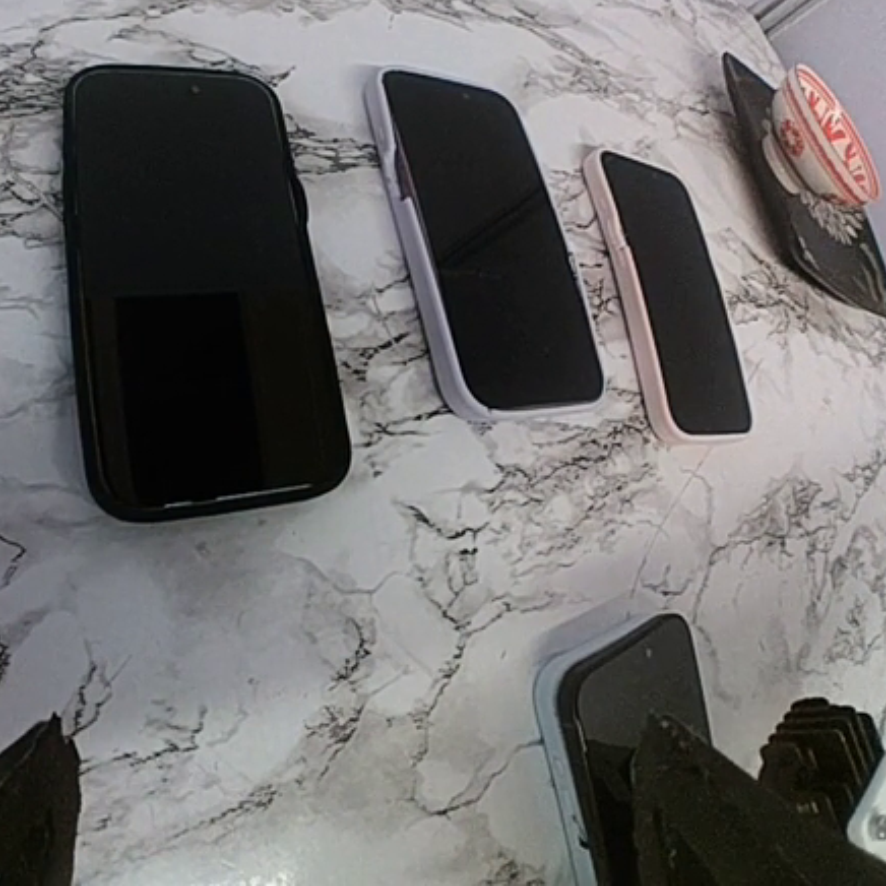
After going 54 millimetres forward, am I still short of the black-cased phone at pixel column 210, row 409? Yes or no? yes
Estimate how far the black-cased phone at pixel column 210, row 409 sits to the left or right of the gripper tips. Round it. left 4 centimetres
